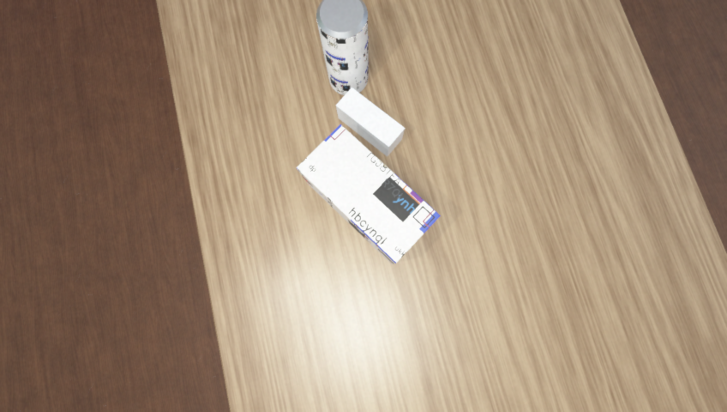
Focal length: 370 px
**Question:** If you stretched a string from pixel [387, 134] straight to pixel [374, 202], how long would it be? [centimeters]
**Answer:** 10.1 cm

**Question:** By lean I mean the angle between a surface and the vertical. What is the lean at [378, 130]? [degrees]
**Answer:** 89 deg

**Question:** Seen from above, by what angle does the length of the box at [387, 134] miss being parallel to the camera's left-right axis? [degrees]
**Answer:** 40 deg

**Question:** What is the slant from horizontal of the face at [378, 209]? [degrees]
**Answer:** 0 deg

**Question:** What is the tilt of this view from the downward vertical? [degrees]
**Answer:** 10 deg

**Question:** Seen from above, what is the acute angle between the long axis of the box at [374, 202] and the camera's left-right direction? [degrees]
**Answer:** 44 deg

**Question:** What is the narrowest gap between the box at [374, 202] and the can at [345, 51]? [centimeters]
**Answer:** 7.1 cm

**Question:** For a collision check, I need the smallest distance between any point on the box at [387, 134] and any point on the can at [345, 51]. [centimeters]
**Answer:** 0.7 cm

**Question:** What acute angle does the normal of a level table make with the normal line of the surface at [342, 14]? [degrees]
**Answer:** 0 deg

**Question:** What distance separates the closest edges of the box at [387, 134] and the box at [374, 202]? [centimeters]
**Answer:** 2.5 cm

